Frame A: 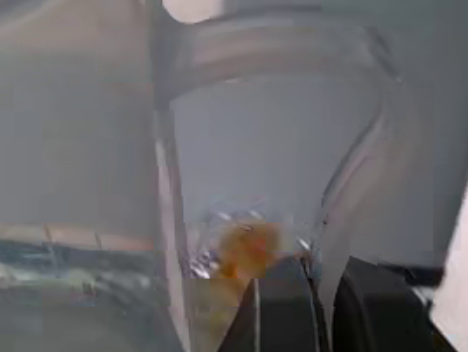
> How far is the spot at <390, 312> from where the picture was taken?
7.7 cm
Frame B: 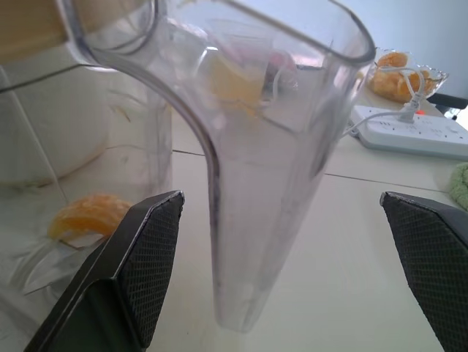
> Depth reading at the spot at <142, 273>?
6.5 cm
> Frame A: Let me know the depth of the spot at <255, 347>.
7.3 cm
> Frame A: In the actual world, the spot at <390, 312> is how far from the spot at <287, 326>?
1.2 cm
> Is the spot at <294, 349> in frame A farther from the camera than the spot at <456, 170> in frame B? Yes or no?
no
